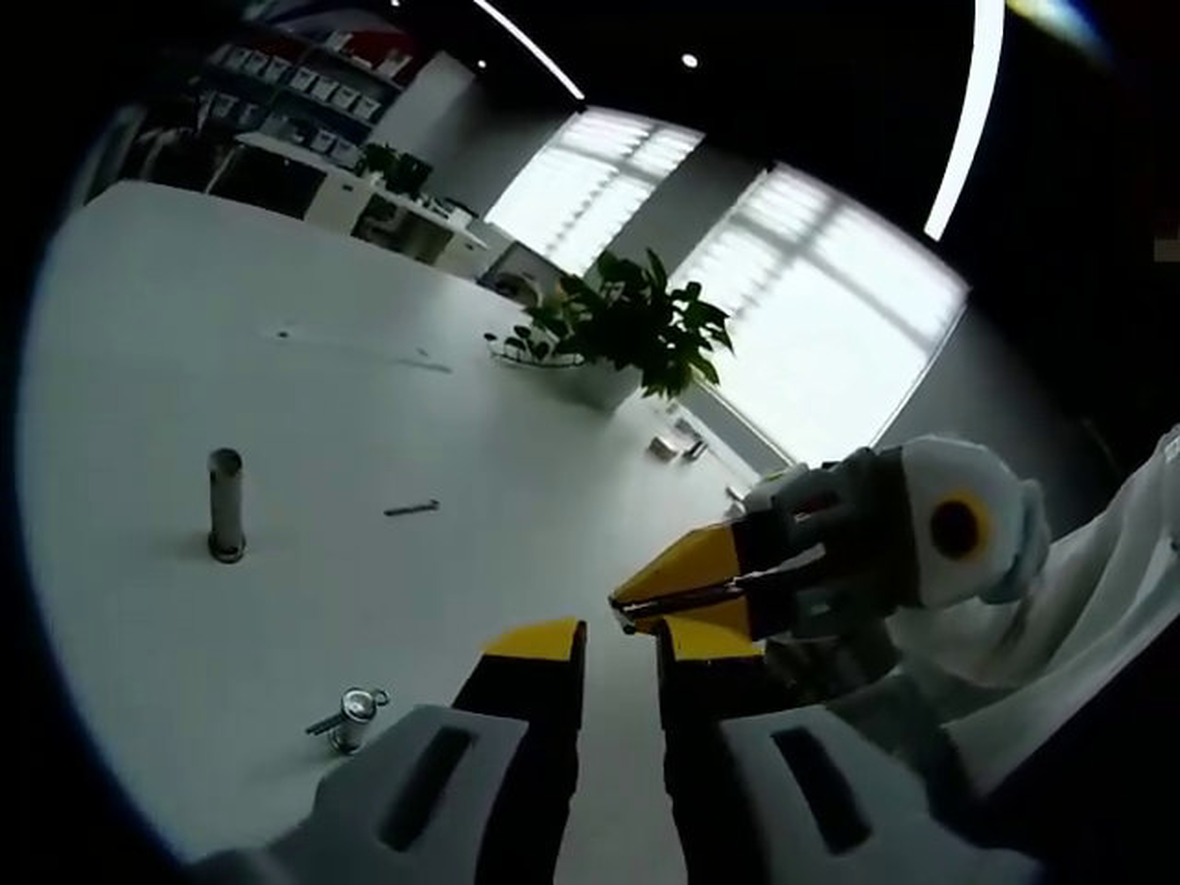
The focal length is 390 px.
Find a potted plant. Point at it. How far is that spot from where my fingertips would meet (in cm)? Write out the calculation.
Where the fingertips would meet: pixel (626, 633), depth ≈ 11.6 cm
Potted plant: pixel (629, 336), depth ≈ 80.1 cm
Ahead = object depth - fingertip depth = 80.1 - 11.6 = 68.5 cm
Right of the fingertips ≈ 2.6 cm
Down from the fingertips ≈ -30.0 cm
Straight-line distance = √(ahead² + right² + down²) = √(68.5² + 2.6² + (-30.0)²) = 74.8 cm
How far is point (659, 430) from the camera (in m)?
1.131
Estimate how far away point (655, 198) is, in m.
2.676
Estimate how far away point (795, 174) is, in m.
2.198
